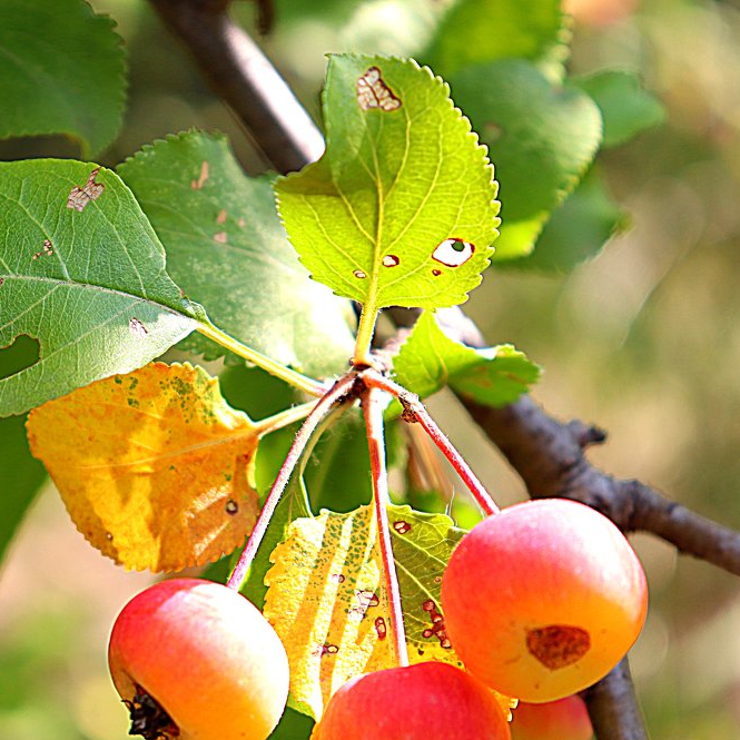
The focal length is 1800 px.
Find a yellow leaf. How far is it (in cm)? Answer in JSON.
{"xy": [355, 598], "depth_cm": 23.6}
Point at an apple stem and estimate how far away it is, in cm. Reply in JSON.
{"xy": [384, 513], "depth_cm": 23.4}
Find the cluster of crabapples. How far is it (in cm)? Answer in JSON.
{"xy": [421, 711], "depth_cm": 21.0}
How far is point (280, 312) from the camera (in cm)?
27.1
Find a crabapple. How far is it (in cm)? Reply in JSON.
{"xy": [542, 598], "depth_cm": 20.5}
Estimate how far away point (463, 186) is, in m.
0.225
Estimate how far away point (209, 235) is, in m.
0.271
